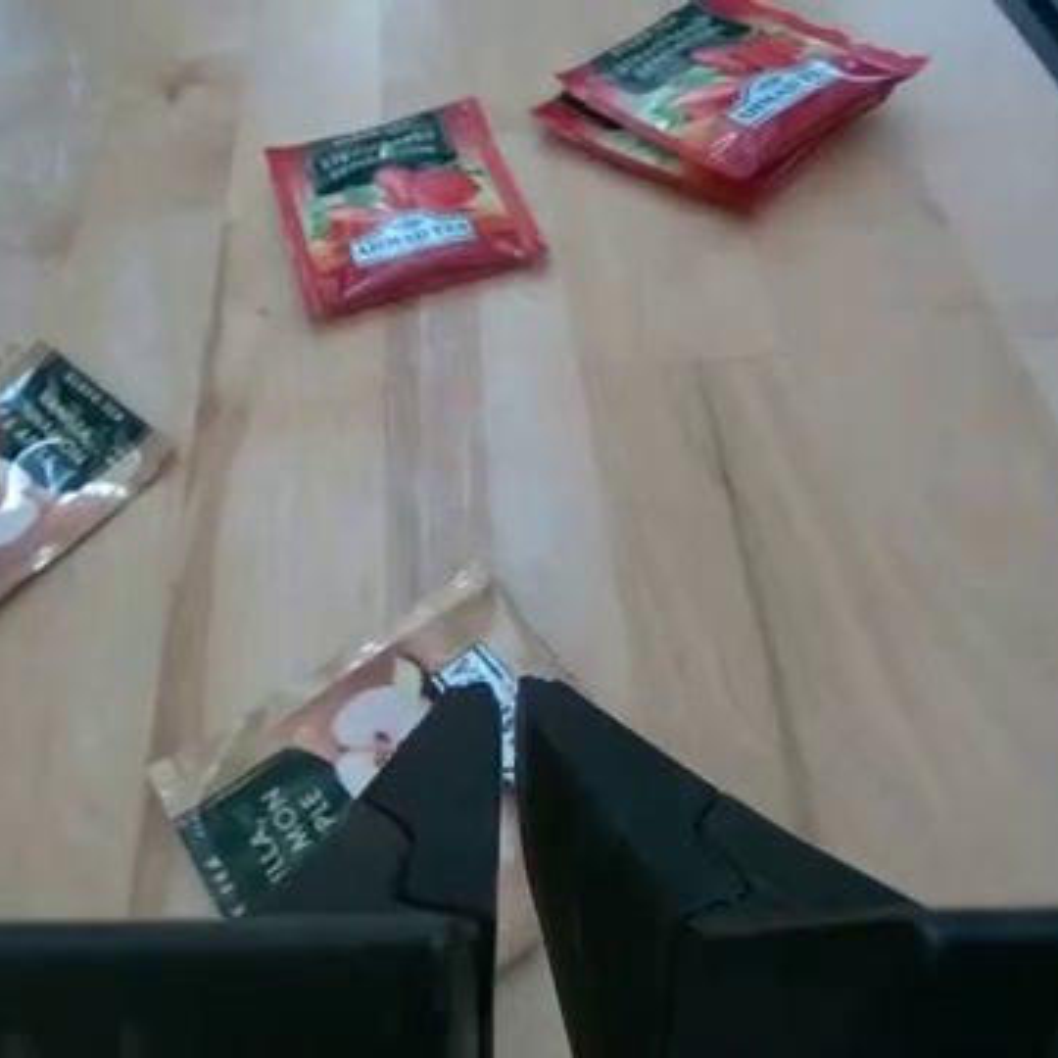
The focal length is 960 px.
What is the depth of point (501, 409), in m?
0.215
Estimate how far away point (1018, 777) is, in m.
0.152
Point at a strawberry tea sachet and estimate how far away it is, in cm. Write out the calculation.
Pixel: (407, 221)
Edges: (286, 237), (510, 176)
Span in the image = √((510 − 286)² + (237 − 176)²) = 232 px
Actual span ≈ 6.3 cm
Depth = focal length × actual span / span in the image = 960 × 6.3 / 232 = 26.1 cm
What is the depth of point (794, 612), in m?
0.175
